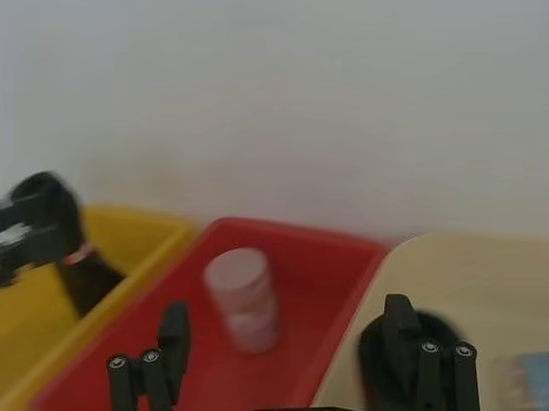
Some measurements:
Input: Checking: how far is the pink-lidded jar near (238, 278) from my camera right now?
Output: 362 mm
Input: What's the grasp width for the pink-lidded jar near (238, 278)?
Output: 45 mm
Input: Length of the pink-lidded jar near (238, 278)?
Output: 88 mm
